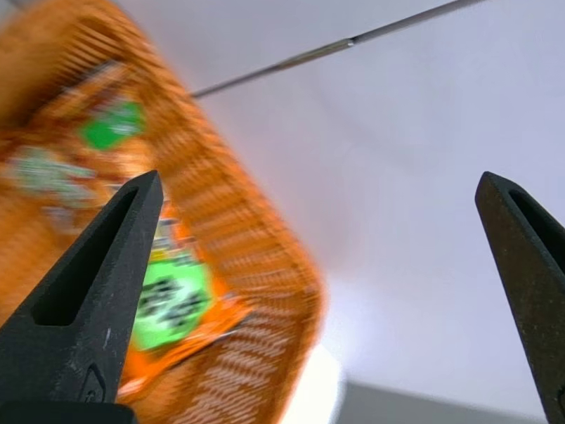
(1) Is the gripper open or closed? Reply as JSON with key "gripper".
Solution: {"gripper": "open"}
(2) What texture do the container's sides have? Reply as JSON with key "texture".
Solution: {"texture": "woven"}
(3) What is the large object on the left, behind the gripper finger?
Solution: an orange woven basket
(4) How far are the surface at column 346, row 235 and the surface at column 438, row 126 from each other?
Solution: 130 millimetres
